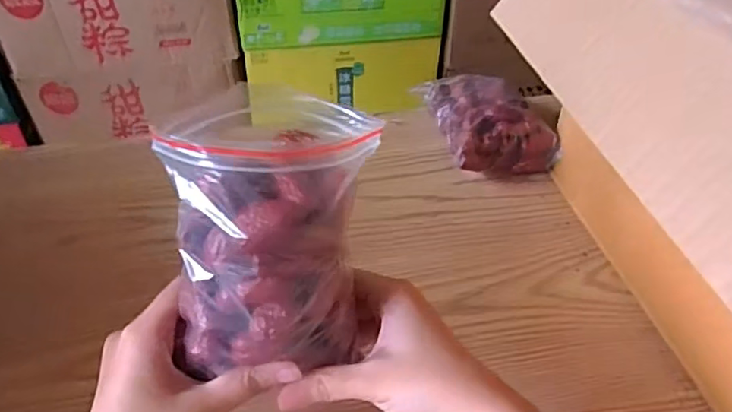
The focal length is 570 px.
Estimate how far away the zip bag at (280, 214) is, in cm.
30.6
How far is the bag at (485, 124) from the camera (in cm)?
62.5
